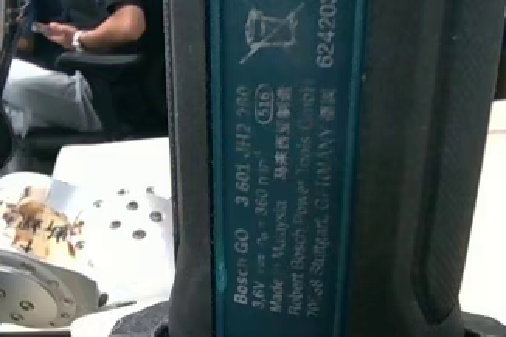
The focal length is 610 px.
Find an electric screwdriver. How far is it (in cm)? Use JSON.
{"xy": [334, 31], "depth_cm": 5.6}
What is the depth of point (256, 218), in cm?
6.2
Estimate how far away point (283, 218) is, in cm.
6.1
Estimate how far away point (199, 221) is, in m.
0.07
